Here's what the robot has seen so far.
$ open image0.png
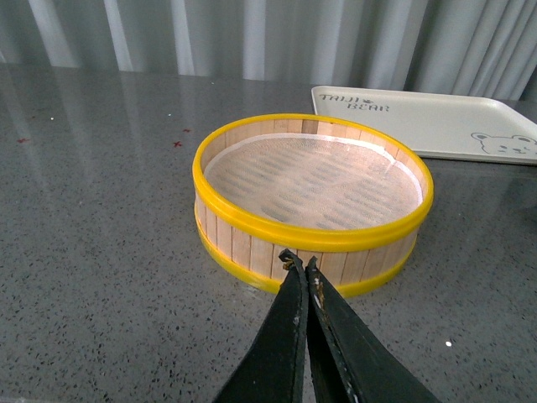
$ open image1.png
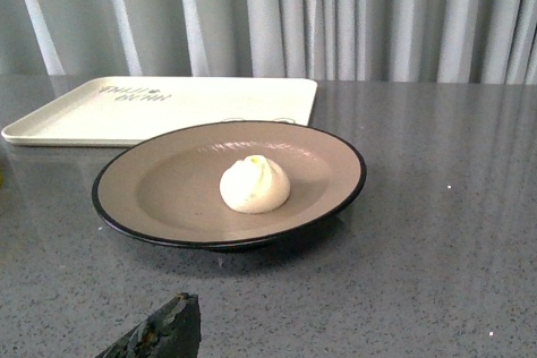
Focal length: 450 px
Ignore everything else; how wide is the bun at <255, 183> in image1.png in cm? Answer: 5.7 cm
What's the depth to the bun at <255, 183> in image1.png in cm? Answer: 35.8 cm
